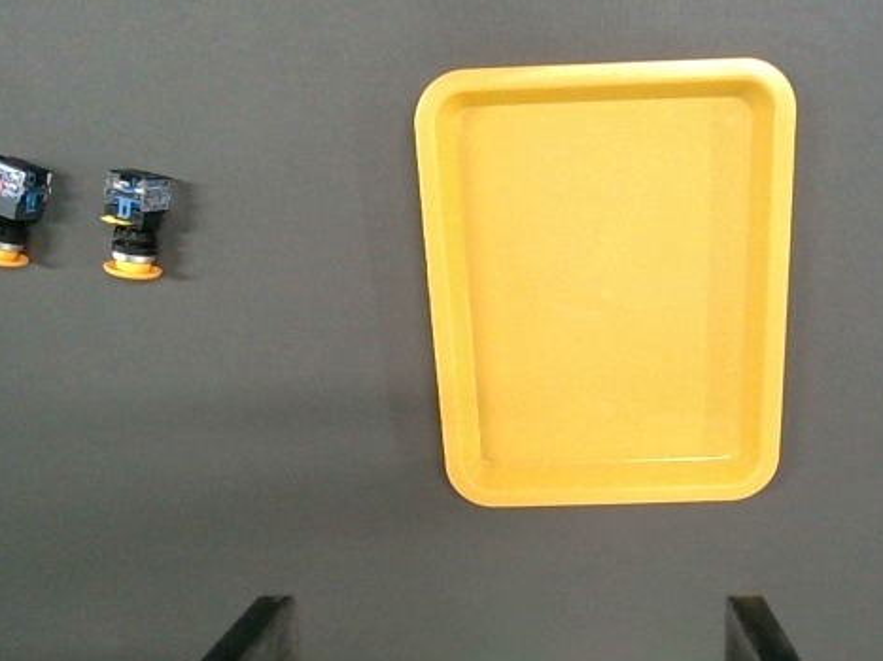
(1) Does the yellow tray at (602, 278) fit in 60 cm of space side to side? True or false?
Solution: True.
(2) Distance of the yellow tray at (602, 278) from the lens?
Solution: 568 mm.
